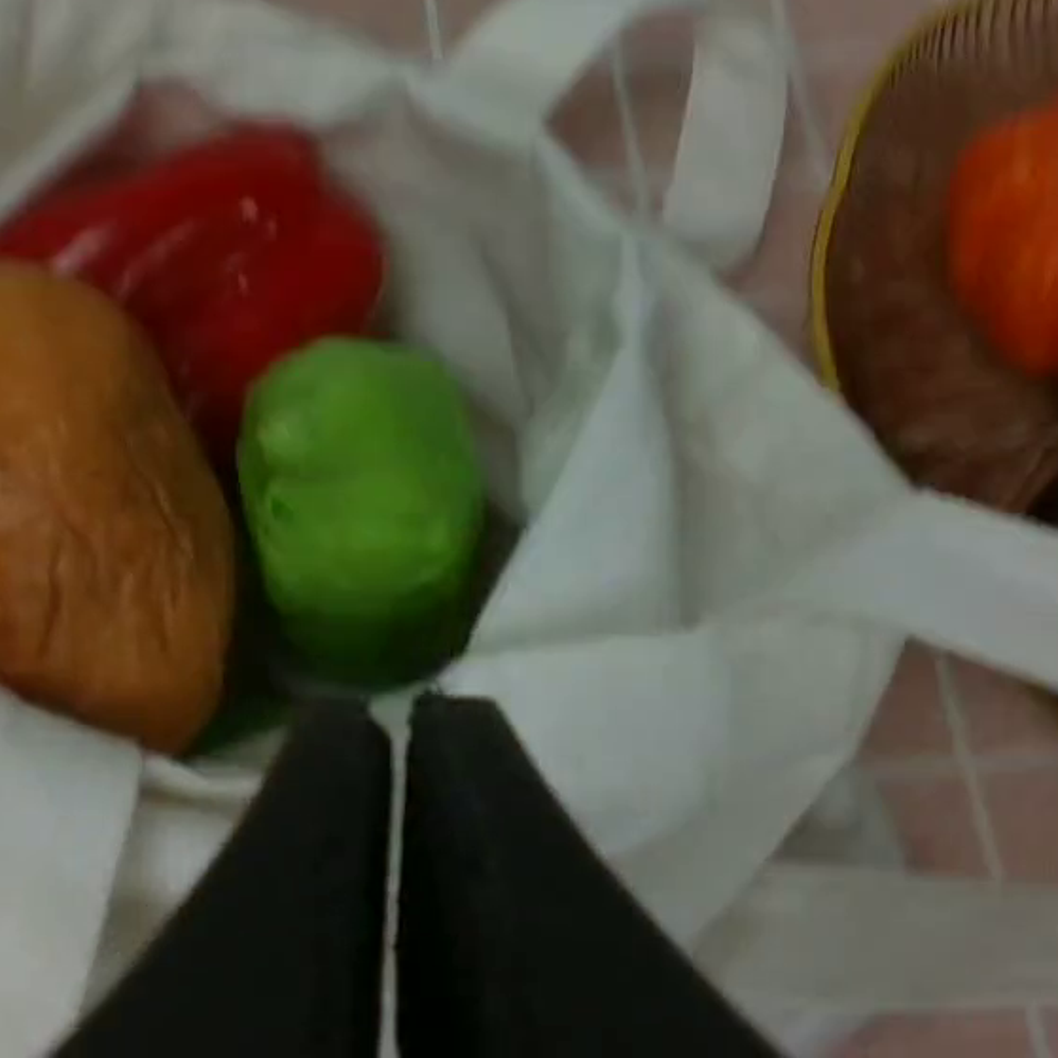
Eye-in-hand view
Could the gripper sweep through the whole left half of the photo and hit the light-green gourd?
Yes
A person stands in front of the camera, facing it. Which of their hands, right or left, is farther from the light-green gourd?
Left
